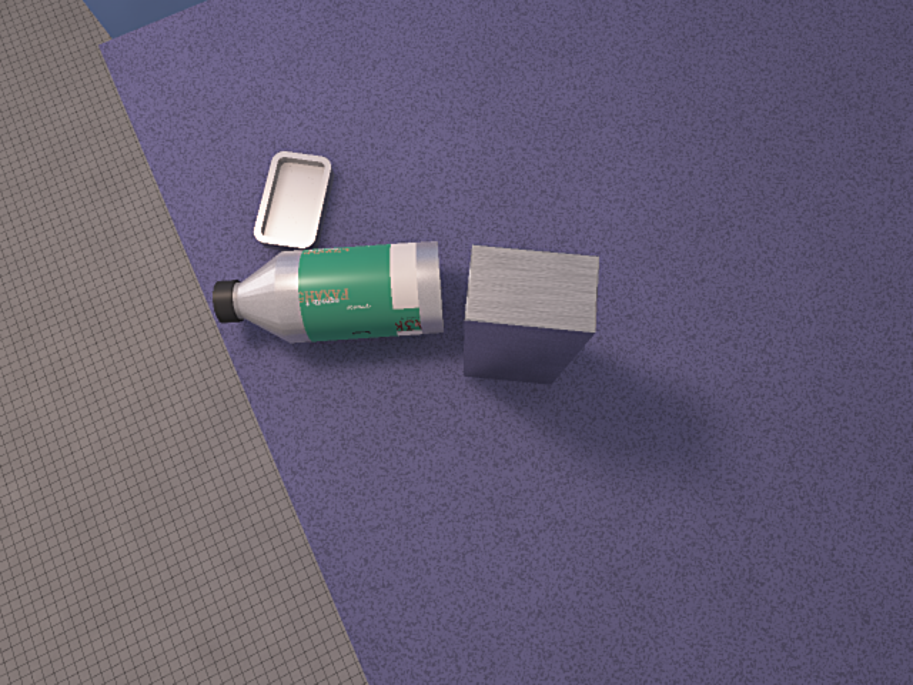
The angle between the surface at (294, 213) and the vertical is 90 degrees.
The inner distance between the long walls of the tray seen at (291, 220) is 4 cm.
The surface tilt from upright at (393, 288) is 73 degrees.
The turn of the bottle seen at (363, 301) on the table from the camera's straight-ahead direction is 88 degrees.
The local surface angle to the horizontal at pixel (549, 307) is 0 degrees.
